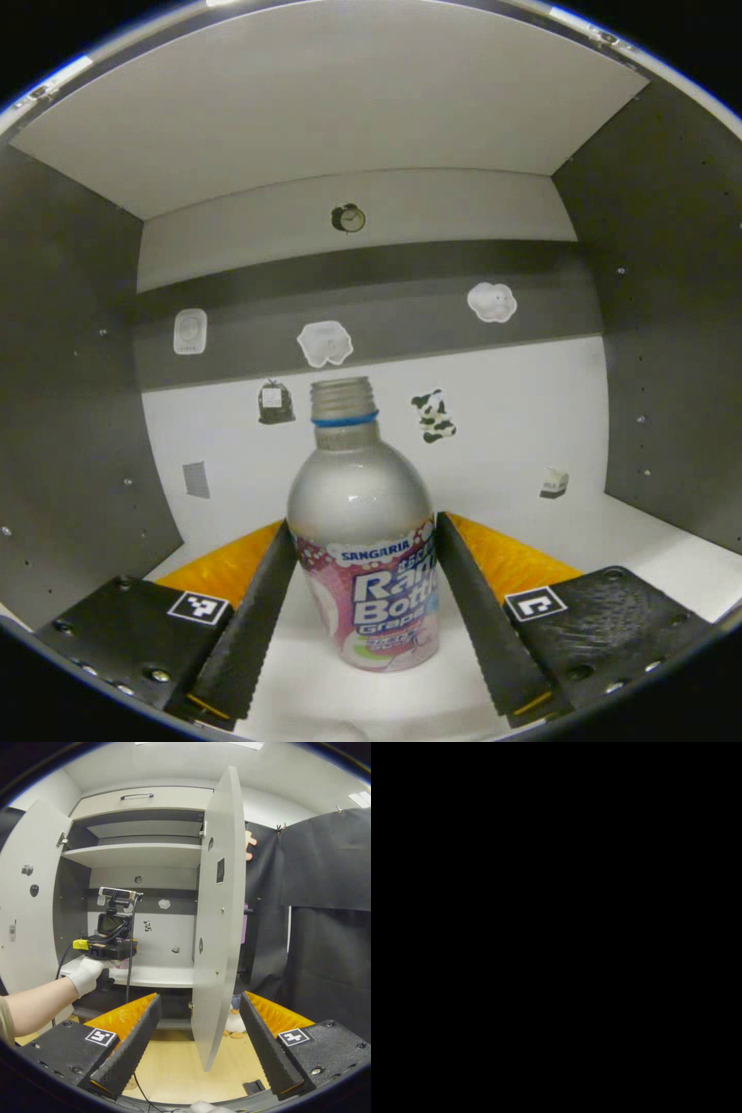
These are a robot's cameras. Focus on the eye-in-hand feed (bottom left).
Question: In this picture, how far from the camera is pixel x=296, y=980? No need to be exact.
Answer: 795 mm

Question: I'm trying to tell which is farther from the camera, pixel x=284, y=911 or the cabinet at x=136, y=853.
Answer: Pixel x=284, y=911

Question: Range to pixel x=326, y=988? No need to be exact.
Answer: 572 mm

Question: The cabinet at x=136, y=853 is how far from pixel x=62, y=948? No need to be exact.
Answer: 465 mm

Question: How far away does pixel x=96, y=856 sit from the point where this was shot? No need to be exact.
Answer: 487 mm

